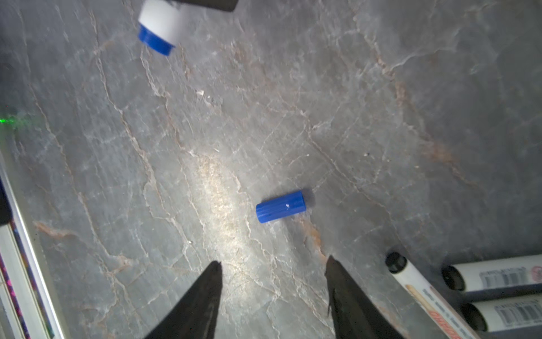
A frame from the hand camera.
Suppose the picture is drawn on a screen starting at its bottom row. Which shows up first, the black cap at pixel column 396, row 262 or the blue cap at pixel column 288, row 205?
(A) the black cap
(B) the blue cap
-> (A)
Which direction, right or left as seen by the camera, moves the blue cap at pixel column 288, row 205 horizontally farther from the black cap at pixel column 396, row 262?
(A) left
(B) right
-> (A)
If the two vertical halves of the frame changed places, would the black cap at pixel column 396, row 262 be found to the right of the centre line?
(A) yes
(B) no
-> (B)
